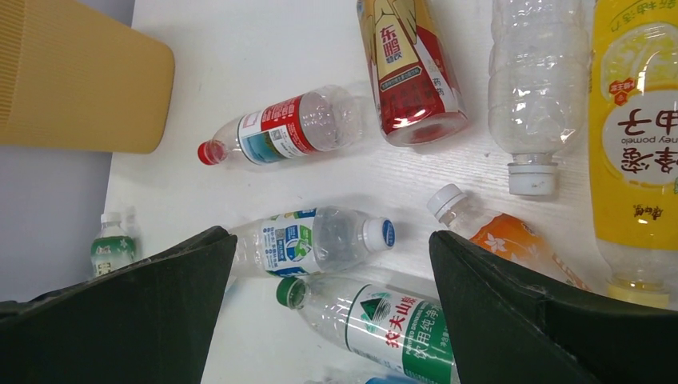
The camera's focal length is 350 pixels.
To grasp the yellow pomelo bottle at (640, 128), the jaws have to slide right.
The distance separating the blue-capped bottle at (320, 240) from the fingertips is 16.9 cm.
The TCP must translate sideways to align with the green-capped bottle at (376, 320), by 3.5 cm to the right.
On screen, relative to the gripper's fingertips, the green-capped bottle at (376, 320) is lower.
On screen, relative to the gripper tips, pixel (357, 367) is lower.
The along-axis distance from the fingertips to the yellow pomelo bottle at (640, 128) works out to 7.2 cm.
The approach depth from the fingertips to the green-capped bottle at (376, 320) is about 1.8 cm.
